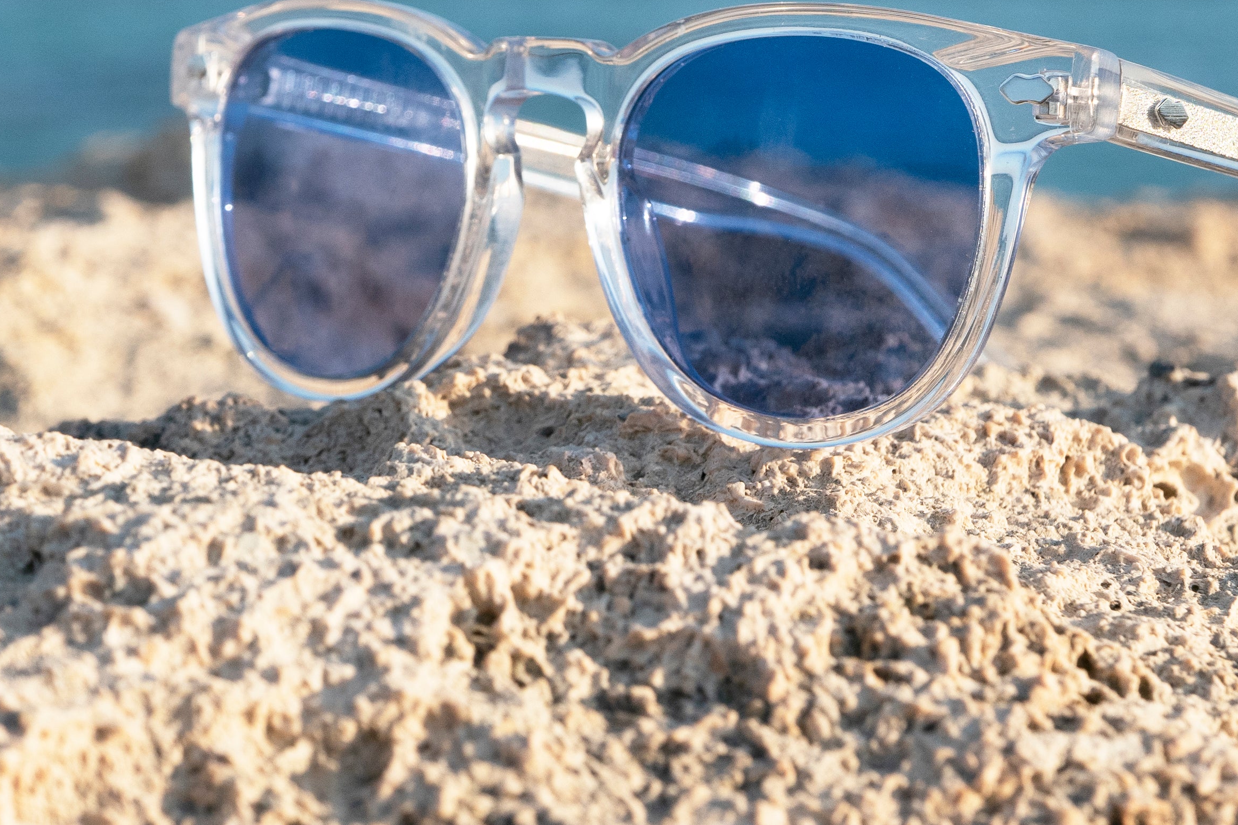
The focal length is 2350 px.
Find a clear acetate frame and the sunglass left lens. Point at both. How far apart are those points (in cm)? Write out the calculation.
Clear acetate frame: at (1003, 119), depth ≈ 26.1 cm
Sunglass left lens: at (338, 196), depth ≈ 30.0 cm
Difference in the image plane ≈ 8.2 cm
Depth difference = 30.0 - 26.1 = 3.9 cm
Total distance = sqrt(difference in the image plane^2 + depth difference^2) = sqrt(8.2^2 + 3.9^2) = 9.1 cm
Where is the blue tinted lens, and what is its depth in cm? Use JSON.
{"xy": [802, 219], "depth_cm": 26.8}
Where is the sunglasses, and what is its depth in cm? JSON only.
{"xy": [707, 197], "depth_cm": 27.1}
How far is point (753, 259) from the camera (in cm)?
26.8
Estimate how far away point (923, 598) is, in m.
0.21
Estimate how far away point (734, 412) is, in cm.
25.1
